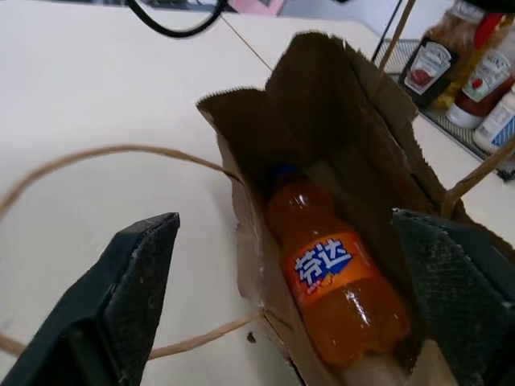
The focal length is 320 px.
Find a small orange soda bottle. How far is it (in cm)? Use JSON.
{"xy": [335, 278], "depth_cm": 19.0}
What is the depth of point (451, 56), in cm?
46.3
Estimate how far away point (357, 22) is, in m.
0.80
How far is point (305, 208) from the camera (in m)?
0.23
